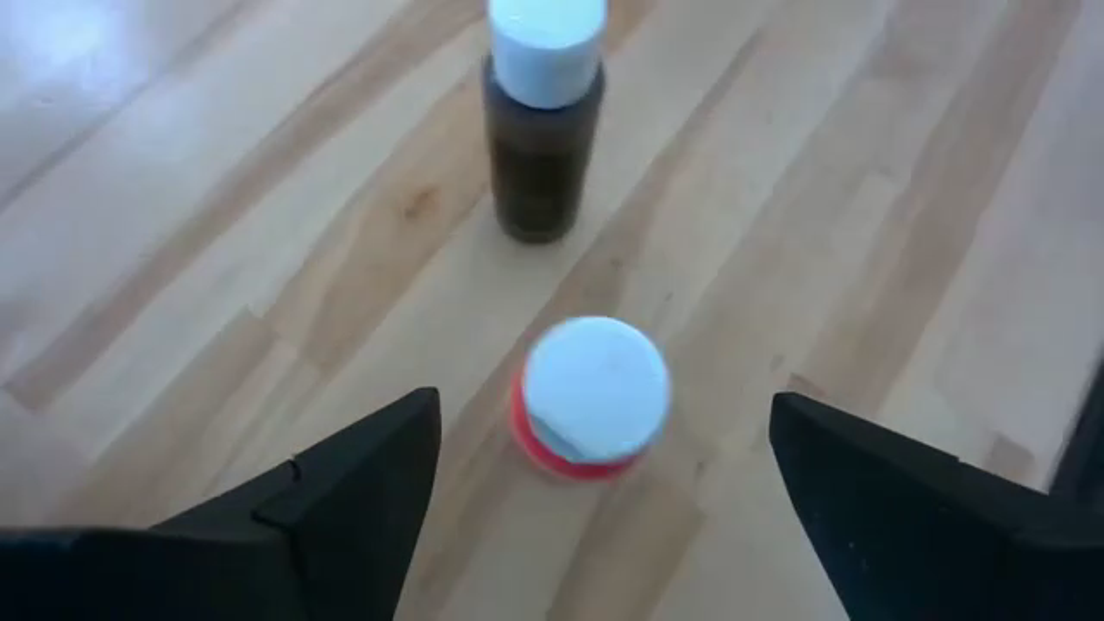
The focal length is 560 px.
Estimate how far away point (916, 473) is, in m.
0.070
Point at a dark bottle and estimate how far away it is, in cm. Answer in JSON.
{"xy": [542, 66], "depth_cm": 12.7}
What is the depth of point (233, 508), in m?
0.062
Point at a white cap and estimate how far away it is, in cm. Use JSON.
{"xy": [545, 31], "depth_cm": 12.4}
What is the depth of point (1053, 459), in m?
0.205
